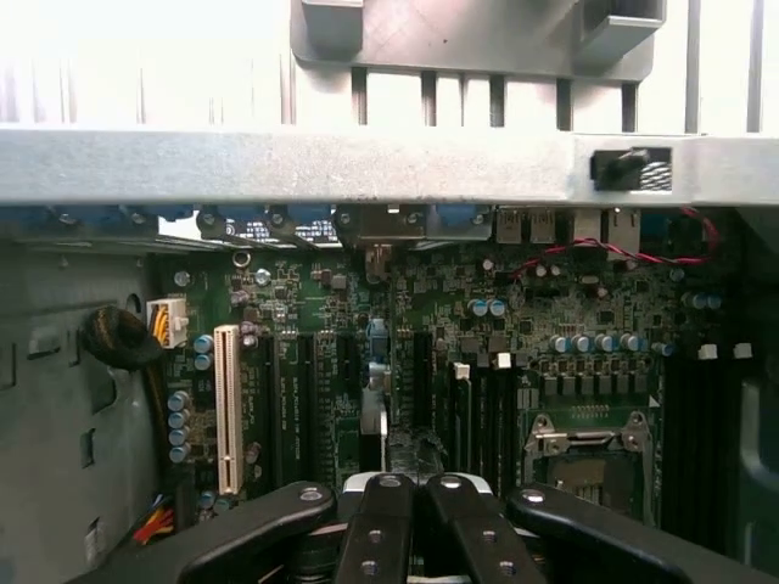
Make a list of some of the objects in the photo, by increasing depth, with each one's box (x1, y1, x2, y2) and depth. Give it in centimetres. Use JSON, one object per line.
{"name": "black cable bundle", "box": [80, 305, 169, 476], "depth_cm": 18.9}
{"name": "white power connector", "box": [146, 298, 189, 349], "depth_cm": 23.6}
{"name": "white PCI slot", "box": [213, 325, 243, 494], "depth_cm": 24.1}
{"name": "red wire", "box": [512, 208, 719, 279], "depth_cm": 24.5}
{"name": "blue capacitor", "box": [168, 409, 190, 429], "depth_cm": 24.5}
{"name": "blue capacitor", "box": [194, 354, 213, 371], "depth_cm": 24.6}
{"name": "blue capacitor", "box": [192, 335, 214, 354], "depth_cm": 24.6}
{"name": "blue capacitor", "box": [168, 426, 190, 447], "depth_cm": 24.6}
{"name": "blue capacitor", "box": [167, 391, 190, 411], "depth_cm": 24.6}
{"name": "blue capacitor", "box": [169, 443, 191, 464], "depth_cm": 24.7}
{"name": "green computer motherboard", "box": [157, 243, 732, 523], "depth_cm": 24.7}
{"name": "blue capacitor", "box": [198, 490, 217, 510], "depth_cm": 25.0}
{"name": "black RAM slot", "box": [257, 336, 285, 489], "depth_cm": 25.2}
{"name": "black RAM slot", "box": [336, 333, 362, 399], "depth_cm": 25.4}
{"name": "black RAM slot", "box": [413, 332, 433, 428], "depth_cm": 25.5}
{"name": "black RAM slot", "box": [297, 333, 319, 481], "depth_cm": 25.7}
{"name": "black RAM slot", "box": [499, 370, 517, 496], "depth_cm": 25.9}
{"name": "blue capacitor", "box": [595, 335, 616, 353], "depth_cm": 25.9}
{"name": "blue capacitor", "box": [706, 293, 723, 310], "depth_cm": 26.3}
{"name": "blue capacitor", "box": [651, 342, 676, 358], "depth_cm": 26.3}

